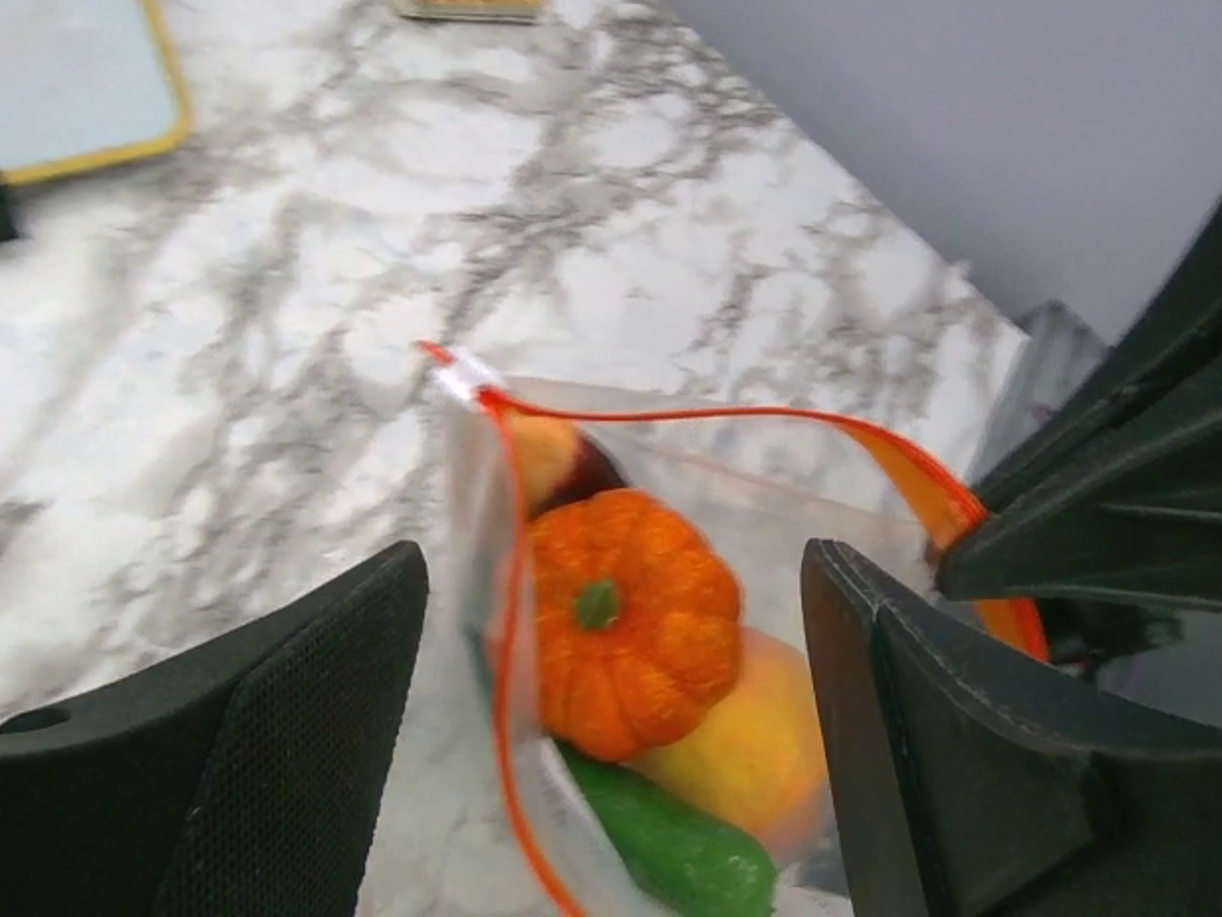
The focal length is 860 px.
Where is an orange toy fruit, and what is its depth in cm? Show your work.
Location: (637, 590)
Edges: (629, 488), (646, 746)
Span in the image = √((646 − 629)² + (746 − 488)²) = 259 px
Physical span ≈ 7.6 cm
Depth = focal length × physical span / span in the image = 860 × 7.6 / 259 = 25.2 cm
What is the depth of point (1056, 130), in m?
0.628
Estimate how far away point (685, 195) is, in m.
0.592
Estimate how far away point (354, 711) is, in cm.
11.1
